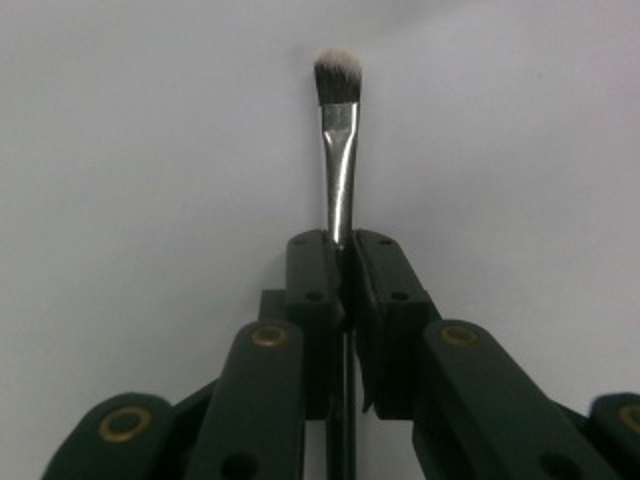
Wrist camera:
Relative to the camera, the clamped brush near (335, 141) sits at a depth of 10.5 centimeters.
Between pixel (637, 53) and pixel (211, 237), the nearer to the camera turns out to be pixel (211, 237).
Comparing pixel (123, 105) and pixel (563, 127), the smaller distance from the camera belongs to pixel (123, 105).
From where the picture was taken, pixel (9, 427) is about 10.1 centimeters away.
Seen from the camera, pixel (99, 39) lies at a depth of 10.5 centimeters.
